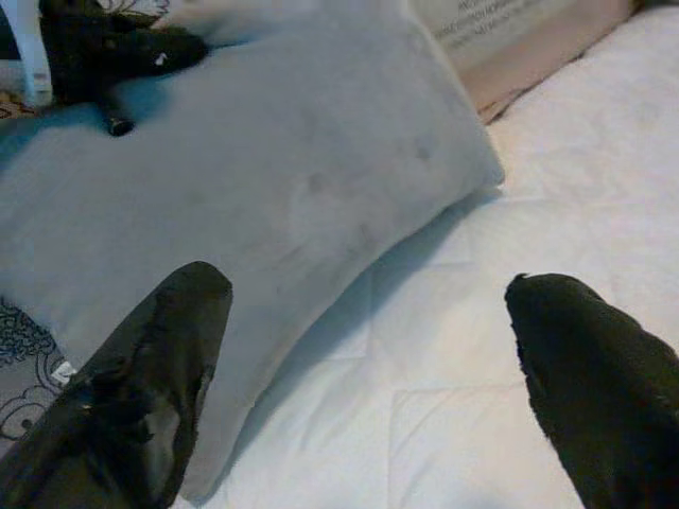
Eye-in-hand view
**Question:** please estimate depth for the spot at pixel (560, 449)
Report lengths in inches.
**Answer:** 3.2 in

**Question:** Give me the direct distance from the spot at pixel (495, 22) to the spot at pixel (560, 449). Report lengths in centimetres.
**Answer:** 62.3 cm

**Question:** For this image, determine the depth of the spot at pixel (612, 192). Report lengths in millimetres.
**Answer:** 420 mm

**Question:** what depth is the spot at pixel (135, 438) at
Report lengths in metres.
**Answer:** 0.059 m

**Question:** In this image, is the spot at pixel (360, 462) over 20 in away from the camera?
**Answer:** no

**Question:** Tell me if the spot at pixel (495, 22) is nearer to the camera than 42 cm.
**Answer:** no

